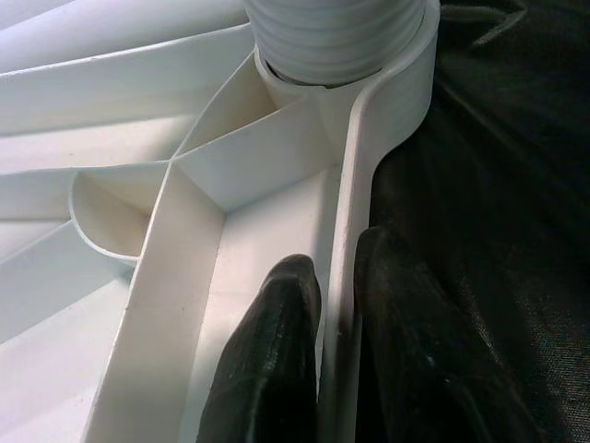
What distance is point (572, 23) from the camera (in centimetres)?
15.2

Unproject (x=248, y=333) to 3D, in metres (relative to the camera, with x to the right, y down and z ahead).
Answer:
(-0.009, 0.020, 0.067)

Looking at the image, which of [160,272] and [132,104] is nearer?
[160,272]

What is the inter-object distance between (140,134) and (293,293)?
0.180 meters

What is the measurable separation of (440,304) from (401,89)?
0.083 meters

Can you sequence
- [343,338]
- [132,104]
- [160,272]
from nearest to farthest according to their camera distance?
[343,338]
[160,272]
[132,104]

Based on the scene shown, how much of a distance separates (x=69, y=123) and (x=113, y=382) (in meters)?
0.194

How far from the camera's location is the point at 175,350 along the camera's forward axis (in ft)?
0.422

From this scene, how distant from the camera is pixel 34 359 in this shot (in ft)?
0.567

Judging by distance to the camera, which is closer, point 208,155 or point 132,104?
point 208,155

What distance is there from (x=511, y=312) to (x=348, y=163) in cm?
6.1

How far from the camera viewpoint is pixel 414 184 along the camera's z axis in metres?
0.138

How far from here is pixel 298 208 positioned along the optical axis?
0.152 meters

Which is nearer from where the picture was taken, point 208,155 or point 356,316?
point 356,316

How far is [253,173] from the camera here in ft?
0.496

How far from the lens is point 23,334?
0.593ft

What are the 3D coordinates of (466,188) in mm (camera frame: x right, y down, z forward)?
(57, -12, 130)

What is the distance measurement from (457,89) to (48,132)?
9.75 inches

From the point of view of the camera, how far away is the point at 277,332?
66mm

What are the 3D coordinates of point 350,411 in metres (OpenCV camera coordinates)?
(0.011, 0.043, 0.086)

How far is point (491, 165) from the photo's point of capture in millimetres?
130

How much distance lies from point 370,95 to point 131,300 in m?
0.098

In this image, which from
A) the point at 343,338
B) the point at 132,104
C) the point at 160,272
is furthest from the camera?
the point at 132,104
